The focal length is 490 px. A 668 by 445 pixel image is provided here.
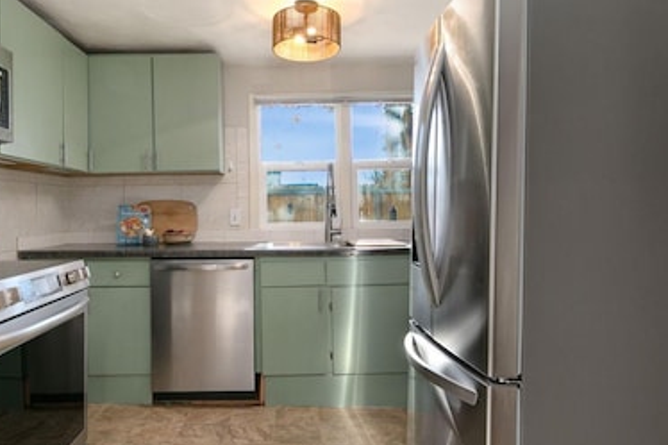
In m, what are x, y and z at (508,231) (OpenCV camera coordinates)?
(0.38, 0.02, 1.12)

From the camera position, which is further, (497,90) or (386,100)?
(386,100)

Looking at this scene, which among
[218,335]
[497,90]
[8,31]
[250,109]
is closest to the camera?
[497,90]

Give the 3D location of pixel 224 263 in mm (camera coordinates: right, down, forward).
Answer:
(-648, 234, 2789)

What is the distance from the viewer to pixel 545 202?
114 cm

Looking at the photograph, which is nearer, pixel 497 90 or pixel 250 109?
pixel 497 90

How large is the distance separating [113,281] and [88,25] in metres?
1.47

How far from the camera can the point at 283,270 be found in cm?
286

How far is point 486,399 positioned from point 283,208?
256 cm

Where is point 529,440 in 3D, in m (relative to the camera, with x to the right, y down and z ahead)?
(0.43, 0.49, 1.16)

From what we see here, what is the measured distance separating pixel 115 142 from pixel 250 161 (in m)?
0.94

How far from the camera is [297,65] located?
3491 mm

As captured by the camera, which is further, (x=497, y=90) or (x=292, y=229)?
(x=292, y=229)

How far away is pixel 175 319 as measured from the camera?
277 cm

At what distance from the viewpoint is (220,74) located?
319 cm

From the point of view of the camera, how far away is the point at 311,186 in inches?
140

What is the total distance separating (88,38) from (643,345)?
3.08 metres

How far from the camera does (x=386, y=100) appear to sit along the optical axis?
3.61m

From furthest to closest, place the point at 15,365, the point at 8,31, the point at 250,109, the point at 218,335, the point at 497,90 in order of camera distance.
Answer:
1. the point at 250,109
2. the point at 218,335
3. the point at 8,31
4. the point at 15,365
5. the point at 497,90

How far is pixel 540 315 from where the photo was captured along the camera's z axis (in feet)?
3.77

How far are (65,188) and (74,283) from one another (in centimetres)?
170

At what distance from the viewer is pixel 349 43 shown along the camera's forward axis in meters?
3.13

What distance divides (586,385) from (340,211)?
2.50 metres
